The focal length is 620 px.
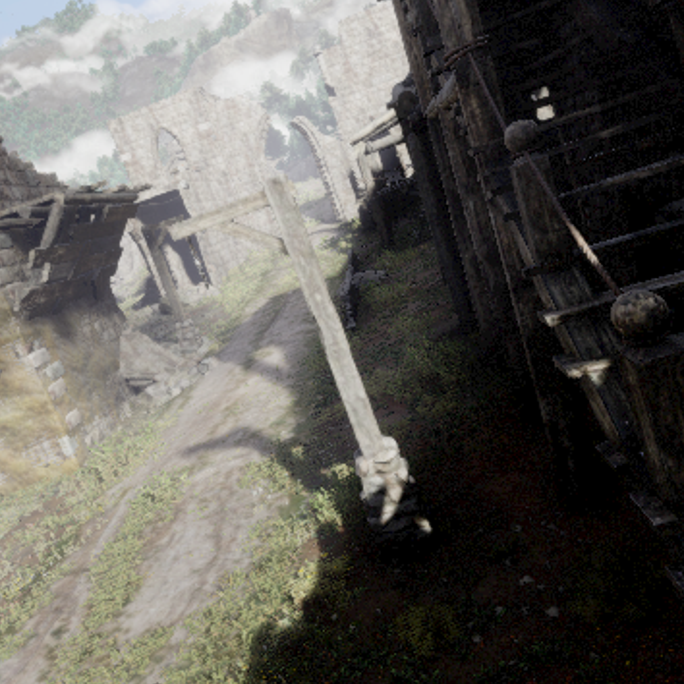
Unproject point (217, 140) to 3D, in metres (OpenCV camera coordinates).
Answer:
(-7.55, -12.26, 36.05)

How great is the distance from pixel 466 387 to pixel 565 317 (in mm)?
6948

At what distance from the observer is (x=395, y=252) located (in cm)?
2565

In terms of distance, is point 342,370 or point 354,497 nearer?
point 342,370

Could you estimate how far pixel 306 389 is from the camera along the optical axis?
14.6 meters

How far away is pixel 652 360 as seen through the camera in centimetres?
351

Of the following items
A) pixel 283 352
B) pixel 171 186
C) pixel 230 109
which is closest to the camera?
pixel 283 352

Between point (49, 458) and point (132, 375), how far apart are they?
423 centimetres

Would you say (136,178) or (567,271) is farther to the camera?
(136,178)

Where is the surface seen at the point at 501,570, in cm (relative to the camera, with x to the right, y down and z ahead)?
(172, 246, 704)

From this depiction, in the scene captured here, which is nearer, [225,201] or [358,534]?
[358,534]

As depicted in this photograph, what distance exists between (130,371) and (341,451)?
9.84 m

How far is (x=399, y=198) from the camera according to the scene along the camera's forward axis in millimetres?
34344

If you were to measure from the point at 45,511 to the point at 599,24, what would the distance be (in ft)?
44.2

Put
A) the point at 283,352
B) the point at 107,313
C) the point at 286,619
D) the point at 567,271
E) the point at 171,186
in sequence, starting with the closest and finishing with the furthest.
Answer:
1. the point at 567,271
2. the point at 286,619
3. the point at 283,352
4. the point at 107,313
5. the point at 171,186

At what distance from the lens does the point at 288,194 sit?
7.03m

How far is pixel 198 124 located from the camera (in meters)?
35.7

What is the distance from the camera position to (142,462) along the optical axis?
43.7ft

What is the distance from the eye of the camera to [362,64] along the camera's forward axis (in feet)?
114

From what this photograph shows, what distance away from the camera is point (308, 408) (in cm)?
1348

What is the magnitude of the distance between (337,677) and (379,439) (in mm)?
2539

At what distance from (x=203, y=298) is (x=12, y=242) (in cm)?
1569

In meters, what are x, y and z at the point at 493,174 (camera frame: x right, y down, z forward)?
(1.51, -1.70, 6.11)
